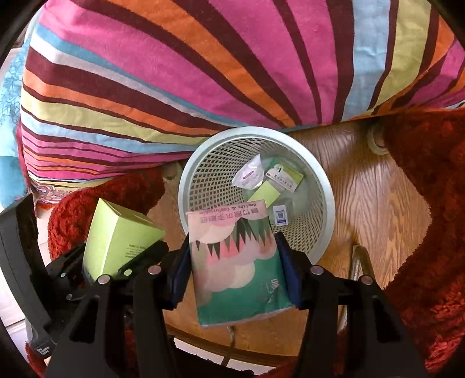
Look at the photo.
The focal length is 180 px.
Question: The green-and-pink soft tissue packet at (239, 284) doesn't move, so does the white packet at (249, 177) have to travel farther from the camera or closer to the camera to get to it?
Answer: Closer.

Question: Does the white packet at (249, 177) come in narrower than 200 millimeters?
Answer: Yes.

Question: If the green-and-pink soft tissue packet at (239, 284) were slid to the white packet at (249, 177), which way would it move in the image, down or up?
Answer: Up.

